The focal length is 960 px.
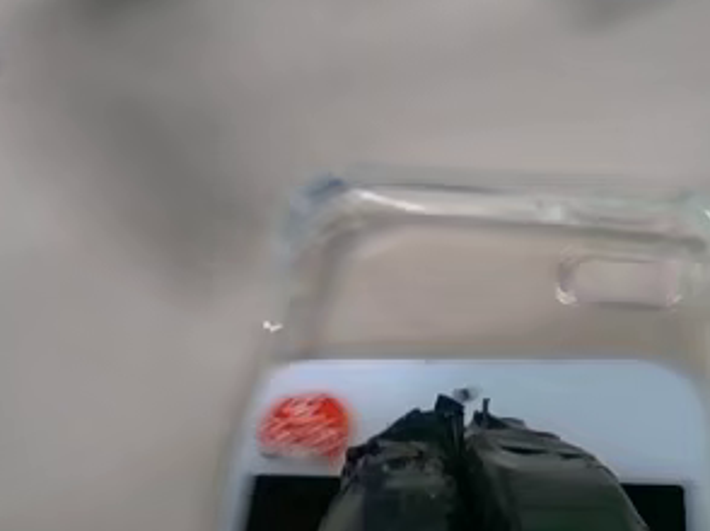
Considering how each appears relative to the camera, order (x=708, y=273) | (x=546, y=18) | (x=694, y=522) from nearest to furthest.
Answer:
(x=694, y=522) < (x=708, y=273) < (x=546, y=18)

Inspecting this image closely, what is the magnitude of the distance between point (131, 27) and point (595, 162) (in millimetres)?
76

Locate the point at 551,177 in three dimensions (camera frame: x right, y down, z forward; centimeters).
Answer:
(2.6, -1.2, 13.1)

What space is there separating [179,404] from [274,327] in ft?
0.052

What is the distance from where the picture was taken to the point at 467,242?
0.419 ft

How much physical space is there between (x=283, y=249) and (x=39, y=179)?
4.0cm

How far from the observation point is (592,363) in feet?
0.363

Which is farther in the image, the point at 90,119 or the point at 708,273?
the point at 90,119

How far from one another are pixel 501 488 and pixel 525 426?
3.3cm

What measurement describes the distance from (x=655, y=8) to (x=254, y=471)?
0.287 feet

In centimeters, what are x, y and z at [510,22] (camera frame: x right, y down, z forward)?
(2.3, -3.5, 14.5)

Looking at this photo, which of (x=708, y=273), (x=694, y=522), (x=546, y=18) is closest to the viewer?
(x=694, y=522)

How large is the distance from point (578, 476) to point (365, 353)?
48mm

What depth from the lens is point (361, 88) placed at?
14.4 cm

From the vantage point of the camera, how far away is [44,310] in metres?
0.132

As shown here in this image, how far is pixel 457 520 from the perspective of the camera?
74mm

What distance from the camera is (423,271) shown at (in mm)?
127

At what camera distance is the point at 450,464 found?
3.34 inches

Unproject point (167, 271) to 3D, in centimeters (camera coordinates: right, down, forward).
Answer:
(-2.6, 0.1, 13.2)

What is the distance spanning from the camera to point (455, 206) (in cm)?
13.1

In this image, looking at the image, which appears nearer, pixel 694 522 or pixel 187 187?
pixel 694 522

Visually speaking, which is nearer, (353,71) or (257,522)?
(257,522)

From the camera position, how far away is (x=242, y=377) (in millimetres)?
123
